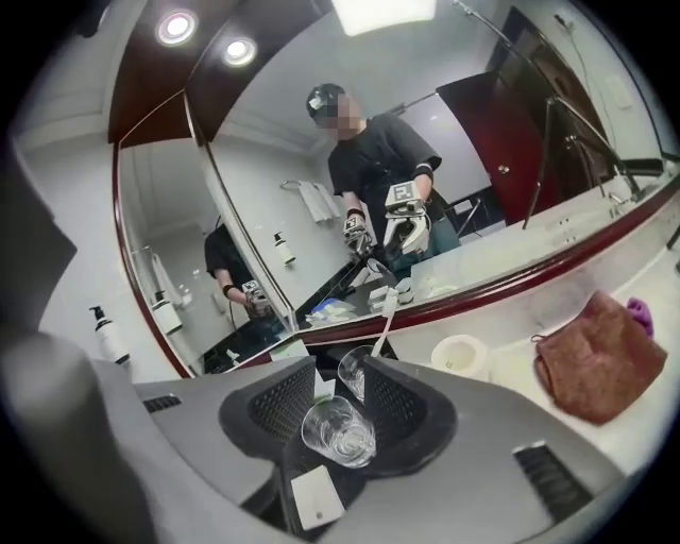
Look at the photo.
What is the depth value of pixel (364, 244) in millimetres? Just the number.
592
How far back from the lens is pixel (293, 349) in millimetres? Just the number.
317
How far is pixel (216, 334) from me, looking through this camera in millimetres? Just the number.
1255
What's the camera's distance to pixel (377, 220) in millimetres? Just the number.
769
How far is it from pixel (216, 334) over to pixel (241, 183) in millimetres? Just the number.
1356
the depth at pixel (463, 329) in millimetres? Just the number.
204
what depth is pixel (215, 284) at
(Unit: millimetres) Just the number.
1386
